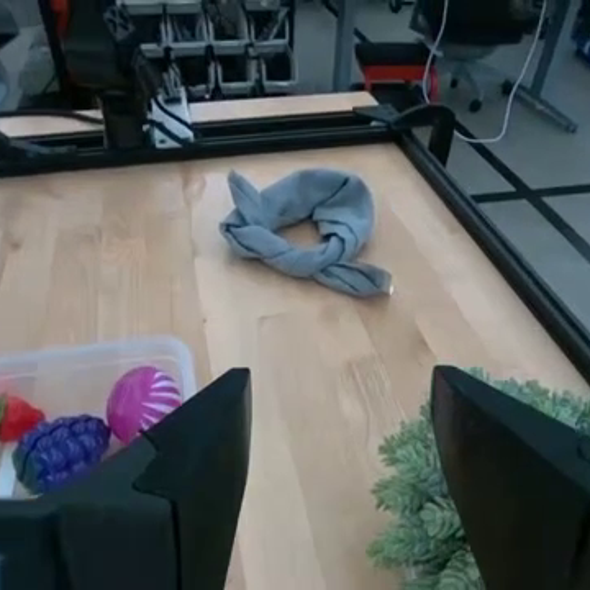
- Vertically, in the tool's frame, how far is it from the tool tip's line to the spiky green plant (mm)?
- Down 134 mm.
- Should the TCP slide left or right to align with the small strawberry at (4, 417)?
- Left.
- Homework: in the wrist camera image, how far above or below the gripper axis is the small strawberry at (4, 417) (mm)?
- Down 149 mm.
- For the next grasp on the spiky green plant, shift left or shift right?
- Right.
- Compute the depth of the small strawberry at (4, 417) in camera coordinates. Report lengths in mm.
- 365 mm.
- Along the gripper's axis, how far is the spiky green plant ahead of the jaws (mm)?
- 89 mm.
